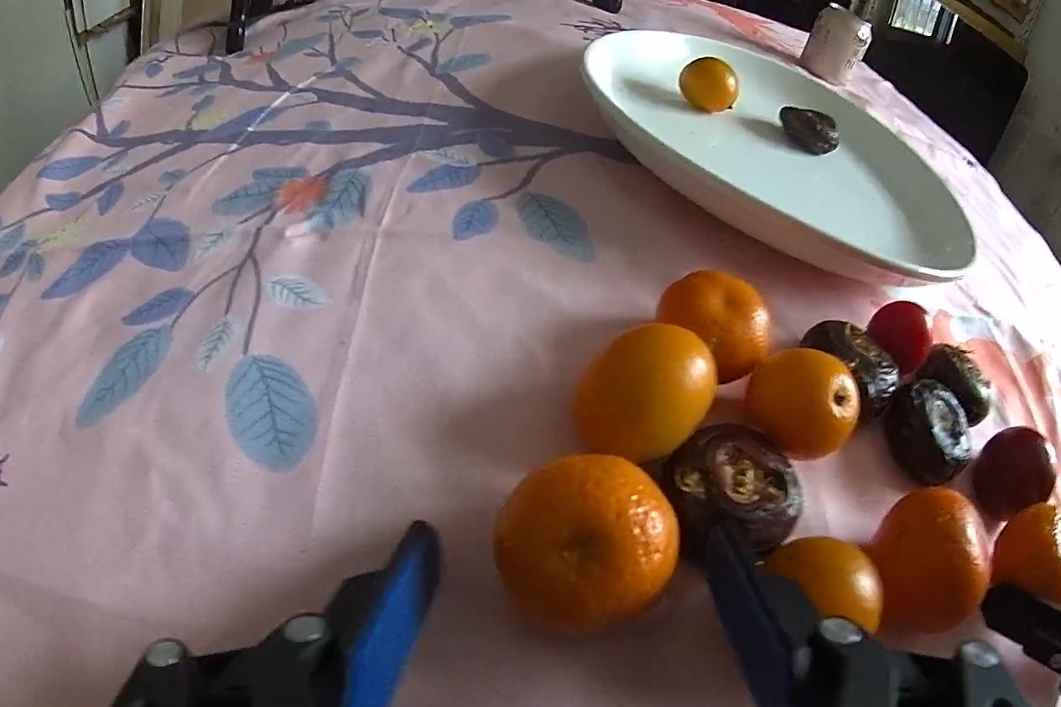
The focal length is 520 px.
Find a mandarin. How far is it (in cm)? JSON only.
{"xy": [585, 541], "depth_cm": 9.8}
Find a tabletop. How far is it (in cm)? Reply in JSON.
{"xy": [236, 535], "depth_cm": 11.2}
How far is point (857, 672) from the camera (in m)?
0.061
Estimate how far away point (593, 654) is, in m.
0.115
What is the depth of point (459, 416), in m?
0.145
